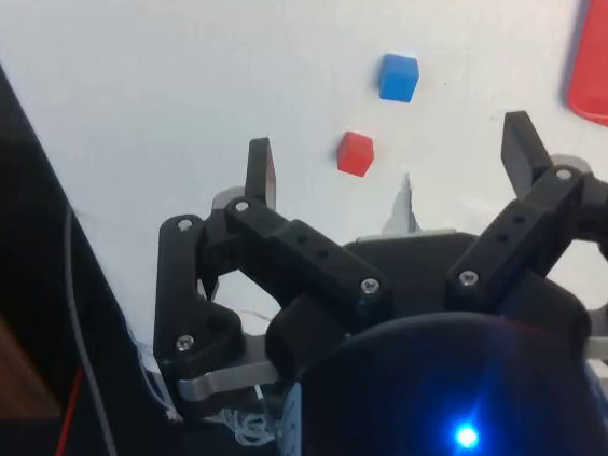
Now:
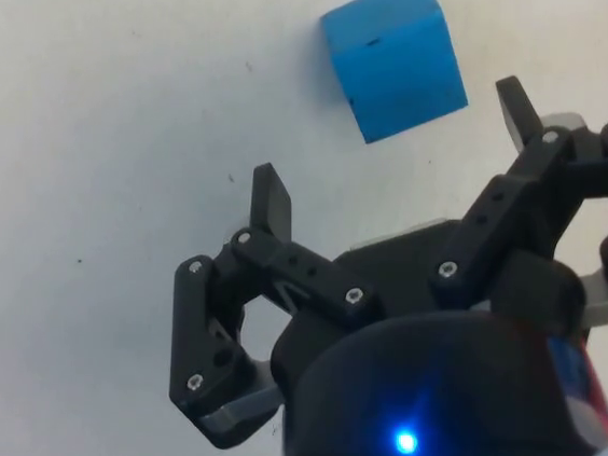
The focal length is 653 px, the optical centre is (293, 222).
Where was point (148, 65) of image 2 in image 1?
out of view
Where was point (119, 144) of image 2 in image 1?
out of view
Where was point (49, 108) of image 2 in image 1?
out of view
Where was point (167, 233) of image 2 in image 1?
out of view
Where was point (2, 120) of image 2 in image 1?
out of view
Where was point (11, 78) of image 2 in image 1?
out of view
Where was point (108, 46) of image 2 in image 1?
out of view
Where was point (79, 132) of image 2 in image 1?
out of view
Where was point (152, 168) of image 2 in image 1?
out of view
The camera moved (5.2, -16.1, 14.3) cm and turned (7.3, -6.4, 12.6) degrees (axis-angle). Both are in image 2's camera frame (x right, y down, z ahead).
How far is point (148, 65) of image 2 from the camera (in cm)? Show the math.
In image 1: out of view, so can't triangulate
Depth by eye ≈ 33.5 cm
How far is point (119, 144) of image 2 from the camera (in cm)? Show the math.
In image 1: out of view, so can't triangulate
Depth by eye ≈ 36.3 cm
